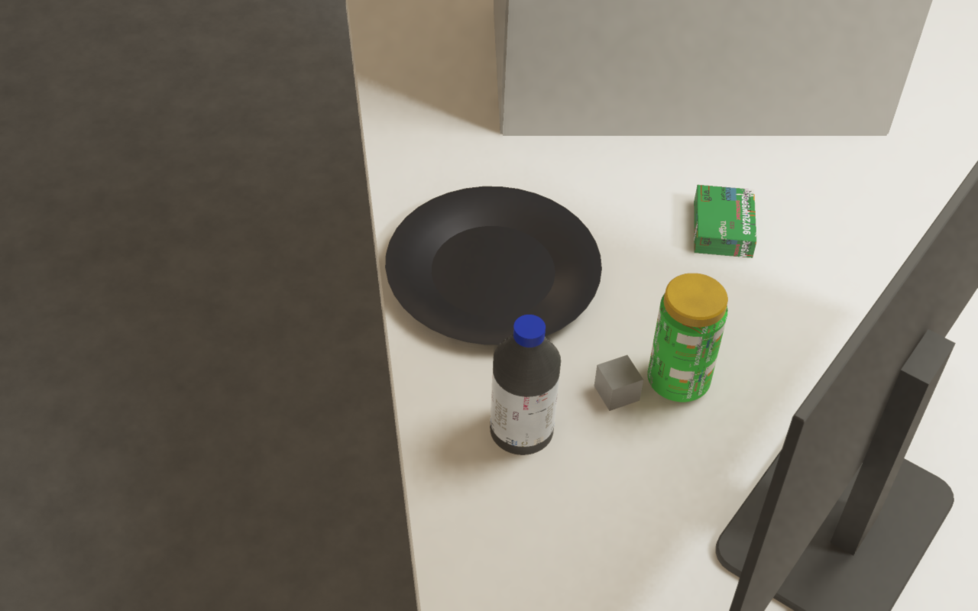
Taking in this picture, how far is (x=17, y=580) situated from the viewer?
2.060 meters

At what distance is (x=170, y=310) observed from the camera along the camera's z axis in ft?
7.935

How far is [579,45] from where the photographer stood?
5.293 feet

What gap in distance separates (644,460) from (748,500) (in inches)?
4.42

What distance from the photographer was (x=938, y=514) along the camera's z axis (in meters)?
1.354

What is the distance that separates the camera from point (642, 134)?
1723mm

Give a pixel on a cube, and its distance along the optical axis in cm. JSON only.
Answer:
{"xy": [618, 383], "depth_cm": 141.8}

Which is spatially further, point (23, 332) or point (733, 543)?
point (23, 332)

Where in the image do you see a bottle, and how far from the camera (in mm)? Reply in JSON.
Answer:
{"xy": [524, 389], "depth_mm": 1316}

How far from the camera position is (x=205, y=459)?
7.261 feet

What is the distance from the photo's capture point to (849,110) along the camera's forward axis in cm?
170.2

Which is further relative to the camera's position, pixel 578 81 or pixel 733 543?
pixel 578 81

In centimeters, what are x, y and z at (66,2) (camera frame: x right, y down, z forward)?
(-92.4, -66.2, 299.0)

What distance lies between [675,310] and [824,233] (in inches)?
13.95

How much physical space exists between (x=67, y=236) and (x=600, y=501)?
1.501 meters

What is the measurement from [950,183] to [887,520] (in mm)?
523

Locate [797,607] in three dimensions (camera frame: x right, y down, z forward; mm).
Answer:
(289, 283, 1283)

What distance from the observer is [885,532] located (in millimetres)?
1338

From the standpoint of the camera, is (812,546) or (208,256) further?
(208,256)
